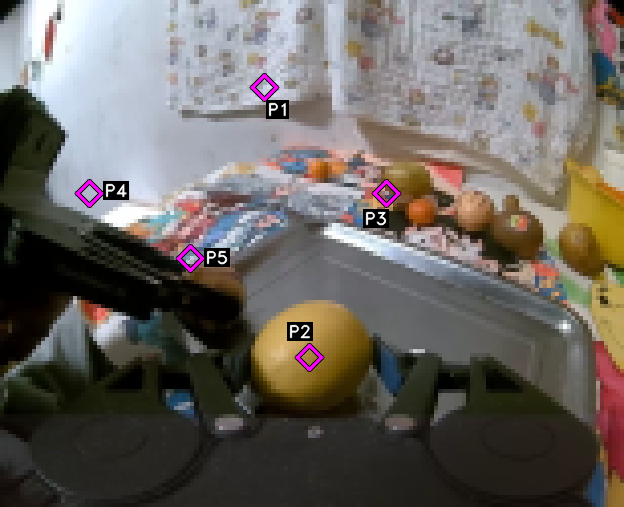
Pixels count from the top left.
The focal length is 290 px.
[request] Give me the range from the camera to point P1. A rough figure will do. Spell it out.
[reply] Fifty-four centimetres.
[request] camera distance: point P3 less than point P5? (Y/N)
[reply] N.
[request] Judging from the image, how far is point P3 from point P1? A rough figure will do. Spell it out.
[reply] Thirty-seven centimetres.
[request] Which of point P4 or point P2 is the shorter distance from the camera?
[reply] Point P2.
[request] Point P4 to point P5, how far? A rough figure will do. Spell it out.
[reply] One hundred seventy-one centimetres.
